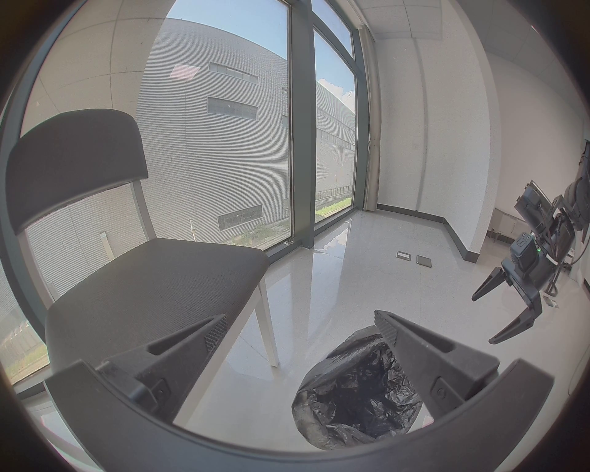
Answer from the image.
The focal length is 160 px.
Of the surface at column 373, row 178 and the surface at column 307, row 245, which one is farther from the camera?
The more distant is the surface at column 373, row 178.
in the picture how much farther away the surface at column 264, row 107 is than the surface at column 199, row 184
Answer in mm.
The surface at column 264, row 107 sits 133 millimetres further back.
Determine whether the surface at column 409, row 295 is positioned farther from the camera than the surface at column 349, row 346.
yes
